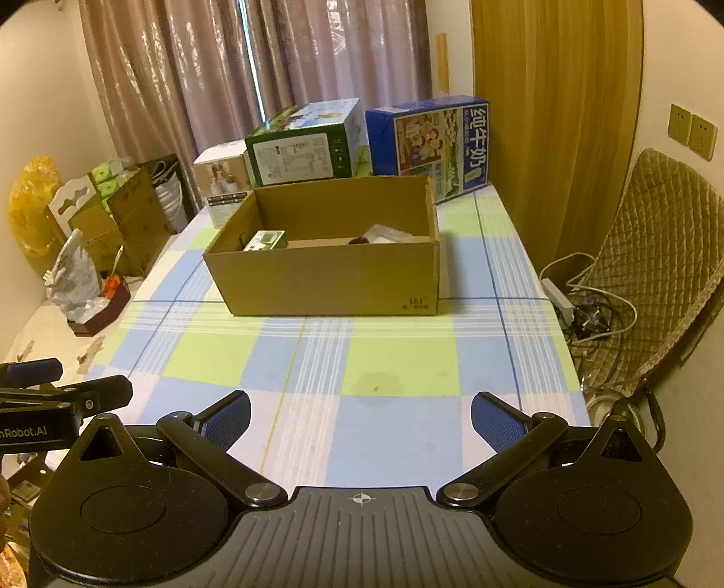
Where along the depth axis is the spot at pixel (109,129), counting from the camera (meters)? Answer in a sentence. Along the camera's viewing axis, the spot at pixel (109,129) is 1.383 m out.
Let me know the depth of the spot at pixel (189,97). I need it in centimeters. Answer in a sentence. Along the camera's viewing axis, the spot at pixel (189,97) is 130.6 cm out.
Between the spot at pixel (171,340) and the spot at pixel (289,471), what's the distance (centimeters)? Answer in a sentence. The estimated distance from the spot at pixel (289,471) to the spot at pixel (171,340) is 33.1 cm.
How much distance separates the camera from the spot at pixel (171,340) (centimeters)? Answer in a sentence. The spot at pixel (171,340) appears at a camera distance of 51.9 cm.
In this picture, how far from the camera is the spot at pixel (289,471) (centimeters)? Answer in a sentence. Measured from the camera, the spot at pixel (289,471) is 34.5 cm away.
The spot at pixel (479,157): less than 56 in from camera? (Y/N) Y
